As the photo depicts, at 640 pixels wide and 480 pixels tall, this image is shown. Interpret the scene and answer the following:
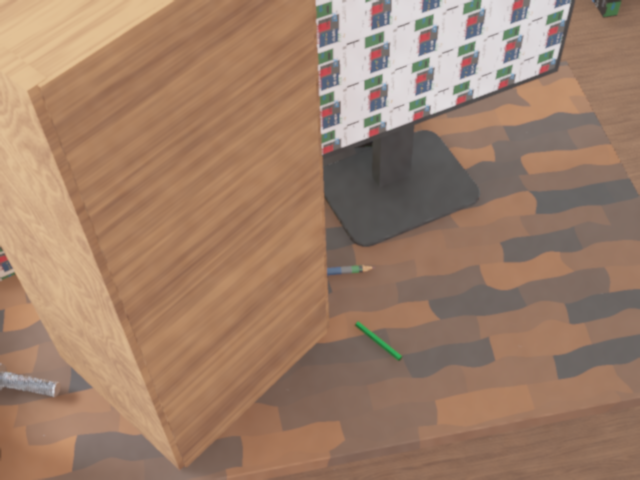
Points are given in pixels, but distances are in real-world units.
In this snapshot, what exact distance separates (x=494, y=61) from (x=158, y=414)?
67.0cm

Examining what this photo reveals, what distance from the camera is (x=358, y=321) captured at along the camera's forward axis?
1.216 meters

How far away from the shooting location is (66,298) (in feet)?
3.041

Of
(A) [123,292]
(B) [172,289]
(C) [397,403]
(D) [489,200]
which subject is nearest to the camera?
(A) [123,292]

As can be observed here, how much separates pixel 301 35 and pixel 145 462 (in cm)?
60.2

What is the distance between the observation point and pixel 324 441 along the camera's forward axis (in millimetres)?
1119

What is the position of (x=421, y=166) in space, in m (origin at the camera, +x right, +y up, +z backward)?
(0.160, 0.116, -1.381)

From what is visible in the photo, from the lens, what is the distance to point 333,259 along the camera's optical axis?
1290 millimetres

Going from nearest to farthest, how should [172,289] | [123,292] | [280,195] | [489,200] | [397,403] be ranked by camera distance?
1. [123,292]
2. [172,289]
3. [280,195]
4. [397,403]
5. [489,200]

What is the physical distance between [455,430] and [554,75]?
693mm

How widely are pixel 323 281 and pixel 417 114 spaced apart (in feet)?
0.988

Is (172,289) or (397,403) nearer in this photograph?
(172,289)

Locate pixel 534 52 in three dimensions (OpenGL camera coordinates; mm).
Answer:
(309, 270, -1265)

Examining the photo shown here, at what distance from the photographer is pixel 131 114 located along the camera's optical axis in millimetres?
670

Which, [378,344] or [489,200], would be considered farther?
[489,200]

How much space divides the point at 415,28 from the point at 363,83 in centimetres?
9.7

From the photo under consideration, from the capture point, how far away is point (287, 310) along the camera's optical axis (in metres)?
1.078

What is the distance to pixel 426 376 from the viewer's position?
117.1 centimetres

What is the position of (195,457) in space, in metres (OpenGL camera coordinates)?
(-0.157, -0.274, -1.108)

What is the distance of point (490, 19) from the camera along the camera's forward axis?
46.08 inches

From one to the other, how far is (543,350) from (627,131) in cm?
148.7

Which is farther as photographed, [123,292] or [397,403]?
[397,403]

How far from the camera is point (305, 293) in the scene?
1.091m
